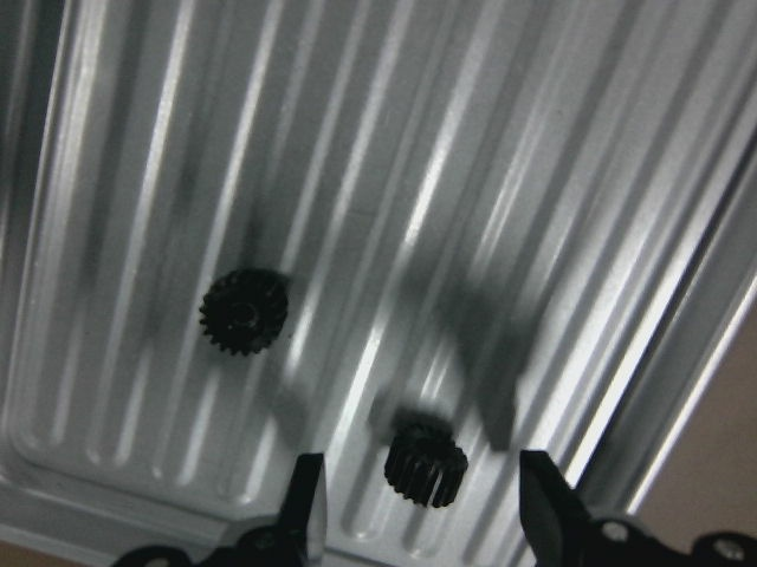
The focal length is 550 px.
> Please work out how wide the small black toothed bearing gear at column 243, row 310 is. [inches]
around 0.9 inches
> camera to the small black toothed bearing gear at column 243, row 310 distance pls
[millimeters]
around 142 millimeters
